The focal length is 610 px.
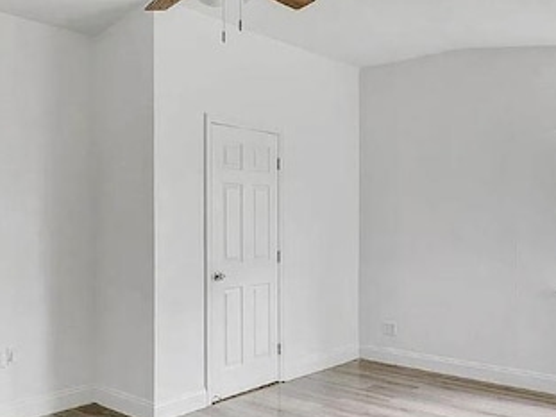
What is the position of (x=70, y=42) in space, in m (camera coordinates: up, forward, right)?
(1.16, 4.37, -1.45)

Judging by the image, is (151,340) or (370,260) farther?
(370,260)

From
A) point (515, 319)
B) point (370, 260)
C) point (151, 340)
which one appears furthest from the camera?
point (370, 260)

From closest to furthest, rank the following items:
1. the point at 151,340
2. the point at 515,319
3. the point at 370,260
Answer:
the point at 151,340 < the point at 515,319 < the point at 370,260

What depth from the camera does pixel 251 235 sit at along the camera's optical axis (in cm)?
466

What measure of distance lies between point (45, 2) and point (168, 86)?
87cm

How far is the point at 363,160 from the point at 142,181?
92.6 inches

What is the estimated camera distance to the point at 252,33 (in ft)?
15.1

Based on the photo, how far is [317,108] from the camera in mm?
5241

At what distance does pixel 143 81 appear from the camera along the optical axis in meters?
4.05

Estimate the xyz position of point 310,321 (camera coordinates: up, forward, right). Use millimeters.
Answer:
(-974, 5183, 280)

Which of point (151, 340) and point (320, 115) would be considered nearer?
point (151, 340)

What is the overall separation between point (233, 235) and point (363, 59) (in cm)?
201

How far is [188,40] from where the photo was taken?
13.7 feet

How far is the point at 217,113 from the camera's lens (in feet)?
14.4

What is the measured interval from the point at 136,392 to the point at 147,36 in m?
2.34

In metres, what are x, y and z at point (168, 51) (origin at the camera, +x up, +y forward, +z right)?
(1.03, 4.05, -0.71)

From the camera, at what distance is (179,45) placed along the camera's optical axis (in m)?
4.12

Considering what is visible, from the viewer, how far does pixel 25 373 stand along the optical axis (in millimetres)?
4069

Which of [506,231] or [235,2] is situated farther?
[506,231]

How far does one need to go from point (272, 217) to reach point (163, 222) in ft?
3.63

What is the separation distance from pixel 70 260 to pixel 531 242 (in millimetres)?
3435

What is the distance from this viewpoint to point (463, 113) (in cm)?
498
